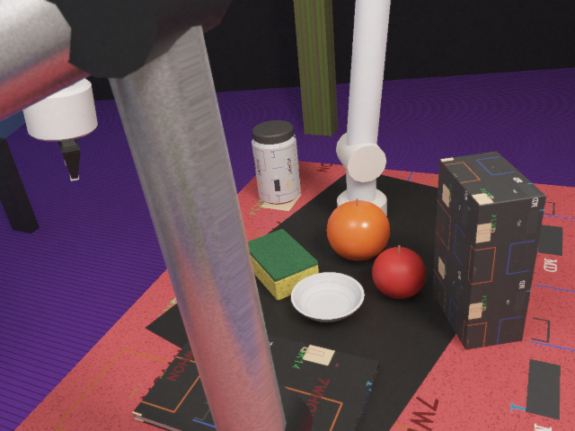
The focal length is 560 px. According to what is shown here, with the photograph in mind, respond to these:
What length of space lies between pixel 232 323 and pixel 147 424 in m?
0.304

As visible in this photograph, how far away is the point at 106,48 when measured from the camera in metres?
0.225

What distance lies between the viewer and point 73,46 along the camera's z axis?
230 mm

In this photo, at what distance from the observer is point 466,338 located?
0.592 metres

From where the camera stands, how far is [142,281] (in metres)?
2.227

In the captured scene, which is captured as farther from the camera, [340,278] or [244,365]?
[340,278]

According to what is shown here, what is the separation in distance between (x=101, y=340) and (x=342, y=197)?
0.389 m

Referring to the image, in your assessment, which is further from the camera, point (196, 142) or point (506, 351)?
point (506, 351)

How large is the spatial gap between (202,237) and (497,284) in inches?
14.90

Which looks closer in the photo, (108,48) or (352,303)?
(108,48)

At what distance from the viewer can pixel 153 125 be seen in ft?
0.820

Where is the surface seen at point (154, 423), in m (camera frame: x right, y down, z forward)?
(-0.131, 0.205, 0.549)

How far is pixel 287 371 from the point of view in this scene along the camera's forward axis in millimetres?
584

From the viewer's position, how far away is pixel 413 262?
653 millimetres

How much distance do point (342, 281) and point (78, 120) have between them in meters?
0.374

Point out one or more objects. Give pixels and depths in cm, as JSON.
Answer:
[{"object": "box", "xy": [485, 247], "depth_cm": 53.4}, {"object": "bowl", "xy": [327, 296], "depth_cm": 69.0}, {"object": "sponge", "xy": [280, 262], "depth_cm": 70.6}, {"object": "jar", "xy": [276, 162], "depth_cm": 85.9}]

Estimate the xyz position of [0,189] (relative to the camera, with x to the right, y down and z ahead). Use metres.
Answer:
(-1.322, -0.122, 2.544)

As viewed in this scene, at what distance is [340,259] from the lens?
76.0 cm
